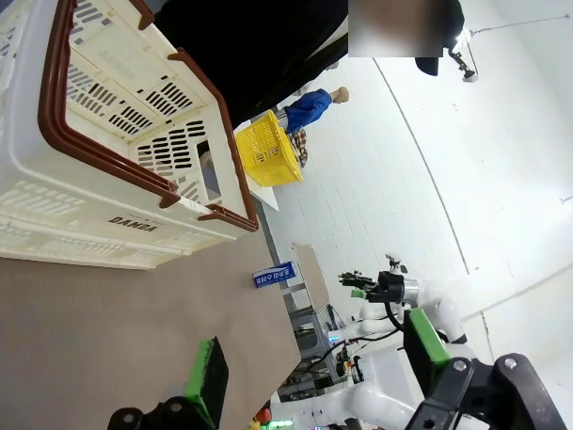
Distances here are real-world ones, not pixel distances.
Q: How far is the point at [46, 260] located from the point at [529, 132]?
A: ~5.45 m
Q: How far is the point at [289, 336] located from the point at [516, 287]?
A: ~4.14 m
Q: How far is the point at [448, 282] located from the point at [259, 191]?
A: ~3.65 m
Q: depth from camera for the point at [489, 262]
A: Around 4.05 m.
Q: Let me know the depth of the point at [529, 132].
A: It's roughly 3.99 m from the lens.
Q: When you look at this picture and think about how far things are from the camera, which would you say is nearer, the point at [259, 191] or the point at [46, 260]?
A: The point at [46, 260] is nearer the lens.
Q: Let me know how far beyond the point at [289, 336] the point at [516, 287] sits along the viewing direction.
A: The point at [516, 287] is 2.66 m farther back.
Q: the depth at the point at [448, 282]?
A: It's about 4.23 m away.
